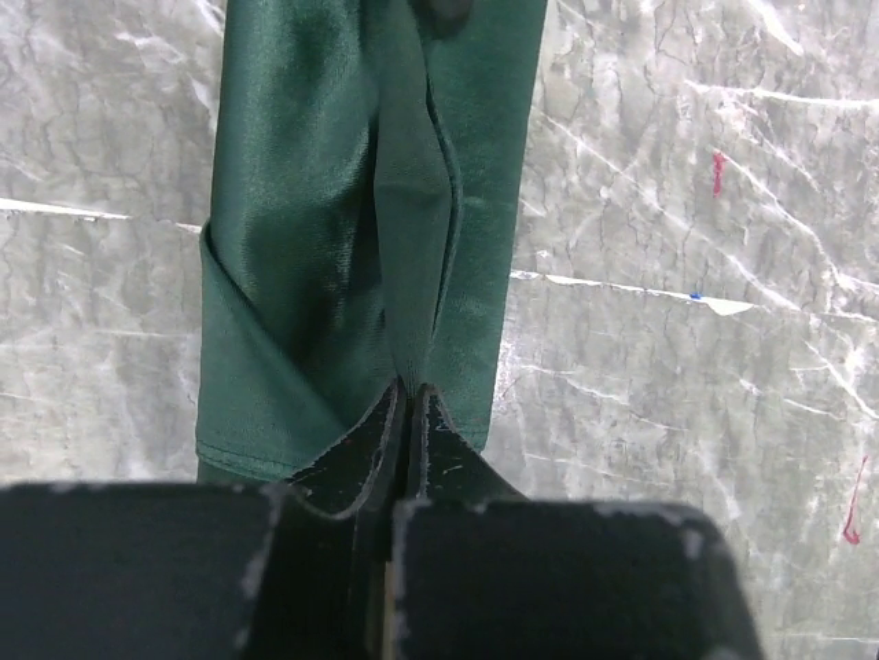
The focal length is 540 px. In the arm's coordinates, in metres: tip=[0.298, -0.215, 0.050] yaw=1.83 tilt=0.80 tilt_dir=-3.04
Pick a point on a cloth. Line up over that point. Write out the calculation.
Cloth: at (359, 233)
Where the gripper would land: (409, 384)
Gap right in the picture ≈ -0.015 m
Gap up in the picture ≈ 0.048 m
Picture right, in the arm's axes = (cos(yaw), sin(yaw)) = (cos(1.83), sin(1.83)) = (-0.256, 0.967)
Picture up, in the arm's axes = (-sin(yaw), cos(yaw)) = (-0.967, -0.256)
Move = gap right * picture right + gap up * picture up = -0.015 * (-0.256, 0.967) + 0.048 * (-0.967, -0.256) = (-0.043, -0.027) m
New position = tip + move = (0.298, -0.215) + (-0.043, -0.027) = (0.255, -0.242) m
Length of the move = sqrt((-0.043)^2 + (-0.027)^2) = 0.051 m
Lined up already (within 0.02 m)? 0.051 >= 0.02, so no
